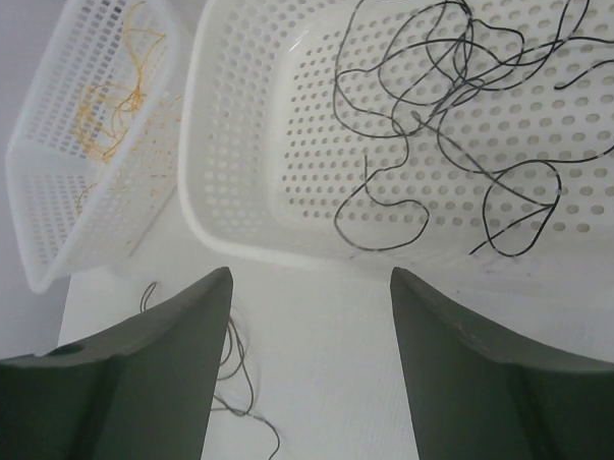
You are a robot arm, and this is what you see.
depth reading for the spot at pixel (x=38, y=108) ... 21.4 inches.
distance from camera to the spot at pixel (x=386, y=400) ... 11.4 inches.
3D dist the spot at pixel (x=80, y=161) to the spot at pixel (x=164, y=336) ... 24.3 inches.
